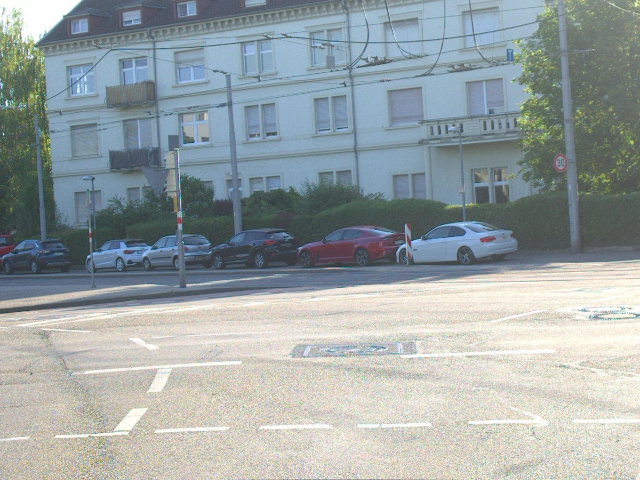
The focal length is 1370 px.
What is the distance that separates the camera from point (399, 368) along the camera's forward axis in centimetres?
1252

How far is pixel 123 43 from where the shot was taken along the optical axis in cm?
7962

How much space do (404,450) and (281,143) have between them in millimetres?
66270

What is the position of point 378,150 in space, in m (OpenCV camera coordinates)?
(3.05, -4.63, 71.46)

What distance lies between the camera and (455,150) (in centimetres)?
6915

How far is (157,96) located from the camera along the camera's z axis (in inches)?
3049

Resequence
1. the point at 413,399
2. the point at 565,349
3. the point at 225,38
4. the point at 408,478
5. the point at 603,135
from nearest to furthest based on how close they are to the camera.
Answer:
the point at 408,478, the point at 413,399, the point at 565,349, the point at 603,135, the point at 225,38

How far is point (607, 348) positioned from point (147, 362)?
4.68 m

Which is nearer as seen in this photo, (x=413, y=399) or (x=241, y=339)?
(x=413, y=399)

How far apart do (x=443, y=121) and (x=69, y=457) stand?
196 feet

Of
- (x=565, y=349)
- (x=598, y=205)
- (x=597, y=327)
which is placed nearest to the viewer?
(x=565, y=349)

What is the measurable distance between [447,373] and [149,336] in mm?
5569

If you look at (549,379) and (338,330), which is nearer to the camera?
(549,379)

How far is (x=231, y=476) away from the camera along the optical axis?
25.9ft

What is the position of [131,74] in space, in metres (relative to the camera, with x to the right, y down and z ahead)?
(-10.95, -9.50, 79.43)

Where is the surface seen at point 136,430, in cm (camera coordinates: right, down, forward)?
(-129, 133, 966)

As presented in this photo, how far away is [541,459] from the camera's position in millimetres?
8139

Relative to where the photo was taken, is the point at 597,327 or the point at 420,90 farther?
the point at 420,90

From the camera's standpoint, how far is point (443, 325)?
54.8 ft

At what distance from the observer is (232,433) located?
935cm

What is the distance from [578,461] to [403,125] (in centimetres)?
6318

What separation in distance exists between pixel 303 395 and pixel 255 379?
1154mm

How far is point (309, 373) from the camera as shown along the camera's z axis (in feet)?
40.7
